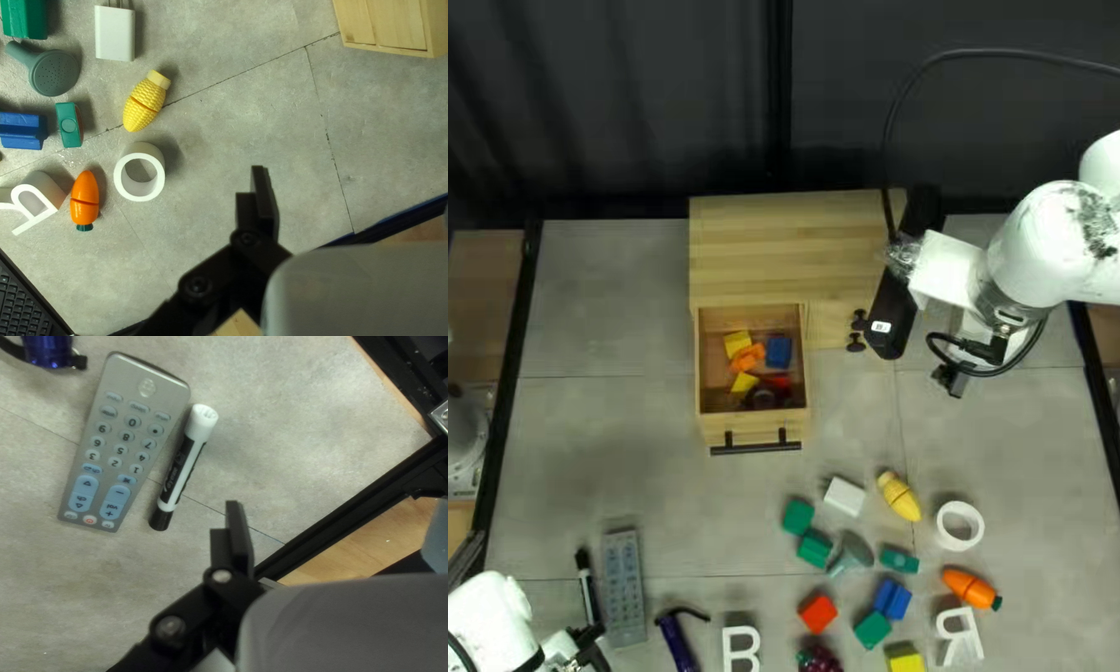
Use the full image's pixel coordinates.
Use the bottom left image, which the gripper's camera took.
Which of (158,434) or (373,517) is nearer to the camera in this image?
(158,434)

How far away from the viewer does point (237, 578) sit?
10.4 cm

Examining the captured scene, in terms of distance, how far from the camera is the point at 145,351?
19.9 centimetres

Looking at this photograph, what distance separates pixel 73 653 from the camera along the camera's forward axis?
1.624 feet

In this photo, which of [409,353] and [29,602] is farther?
[29,602]

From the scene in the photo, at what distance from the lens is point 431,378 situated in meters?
0.223

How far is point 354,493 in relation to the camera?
307 millimetres

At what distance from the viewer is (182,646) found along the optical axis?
0.092 meters

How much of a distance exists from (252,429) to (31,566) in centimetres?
26.3

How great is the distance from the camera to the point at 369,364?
0.220 m

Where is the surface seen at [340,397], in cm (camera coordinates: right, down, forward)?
(8.1, -7.4, 23.6)

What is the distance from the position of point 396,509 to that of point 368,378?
15.8cm

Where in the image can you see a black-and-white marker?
(183, 470)

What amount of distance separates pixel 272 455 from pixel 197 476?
0.062m

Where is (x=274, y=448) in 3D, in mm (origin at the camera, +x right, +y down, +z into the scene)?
(39, -43, 261)

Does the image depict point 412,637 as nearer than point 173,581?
Yes

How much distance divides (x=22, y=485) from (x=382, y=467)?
0.969 feet

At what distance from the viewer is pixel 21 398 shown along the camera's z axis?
0.690 feet
